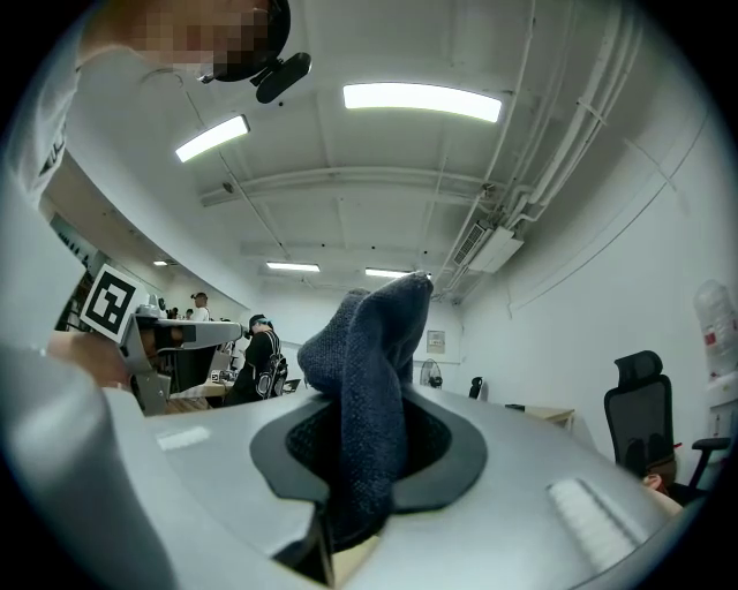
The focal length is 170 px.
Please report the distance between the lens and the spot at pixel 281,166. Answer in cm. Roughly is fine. 210 centimetres.
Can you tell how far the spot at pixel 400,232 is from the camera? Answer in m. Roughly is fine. 3.04 metres.
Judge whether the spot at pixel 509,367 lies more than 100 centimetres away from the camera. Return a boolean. True
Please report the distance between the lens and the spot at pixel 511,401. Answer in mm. 1921 millimetres.
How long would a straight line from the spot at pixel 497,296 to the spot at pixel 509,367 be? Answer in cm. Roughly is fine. 126 centimetres.
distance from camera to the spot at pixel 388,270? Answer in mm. 3144 millimetres.
